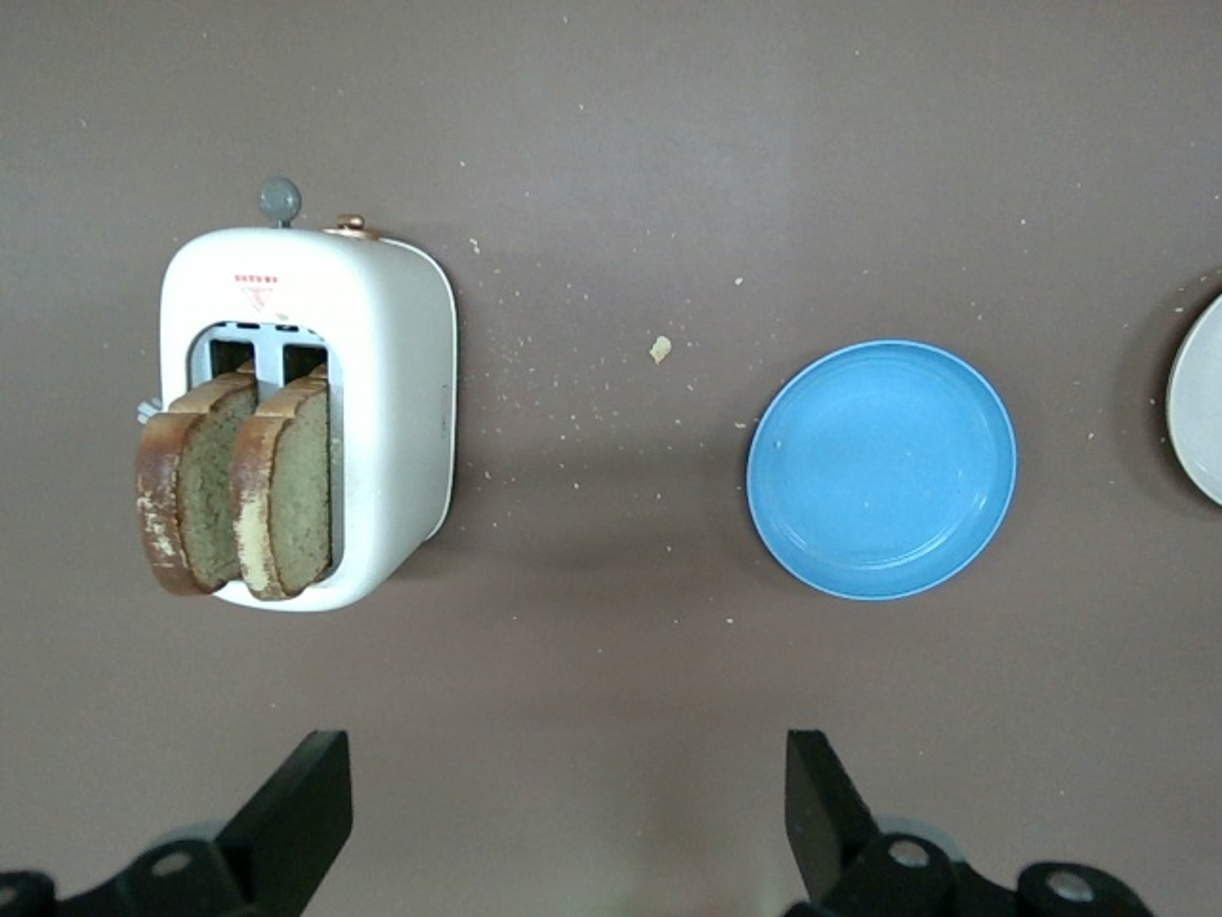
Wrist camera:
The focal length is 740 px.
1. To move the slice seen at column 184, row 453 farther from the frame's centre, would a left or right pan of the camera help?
right
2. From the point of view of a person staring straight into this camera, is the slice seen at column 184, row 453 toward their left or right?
right
